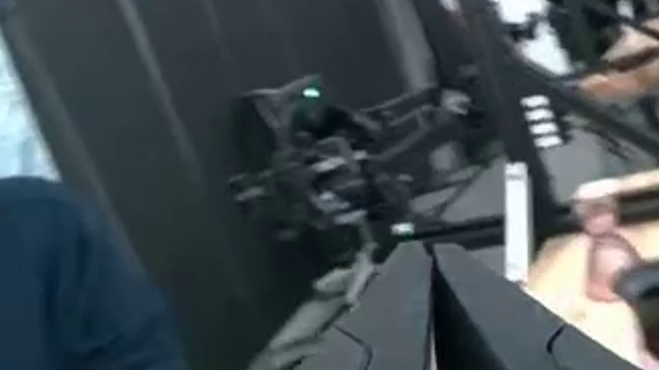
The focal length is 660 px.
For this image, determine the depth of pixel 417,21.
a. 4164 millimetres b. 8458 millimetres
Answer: a. 4164 millimetres
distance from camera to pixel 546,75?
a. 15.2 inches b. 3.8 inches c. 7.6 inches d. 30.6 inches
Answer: d. 30.6 inches
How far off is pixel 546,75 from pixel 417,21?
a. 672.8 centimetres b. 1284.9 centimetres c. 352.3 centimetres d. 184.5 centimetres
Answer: c. 352.3 centimetres
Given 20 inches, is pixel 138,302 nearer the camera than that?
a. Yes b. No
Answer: b. No
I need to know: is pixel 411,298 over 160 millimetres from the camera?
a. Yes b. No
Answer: b. No
